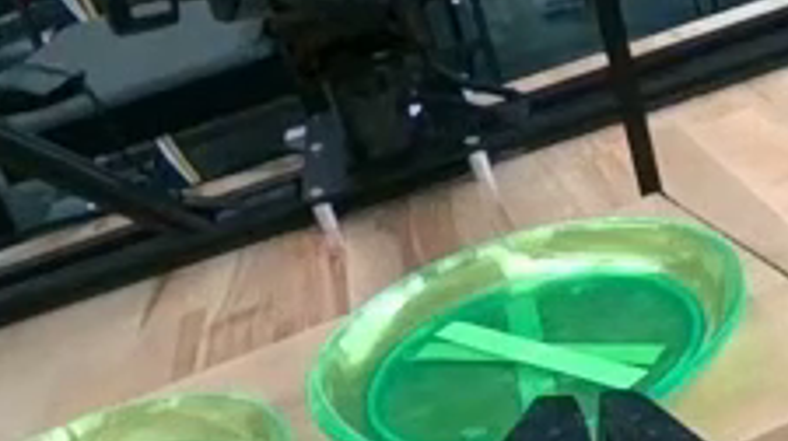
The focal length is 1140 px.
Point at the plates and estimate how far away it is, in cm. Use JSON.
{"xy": [530, 330], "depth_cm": 42.6}
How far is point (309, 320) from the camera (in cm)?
61.9
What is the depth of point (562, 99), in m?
0.813
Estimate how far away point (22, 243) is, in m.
0.890
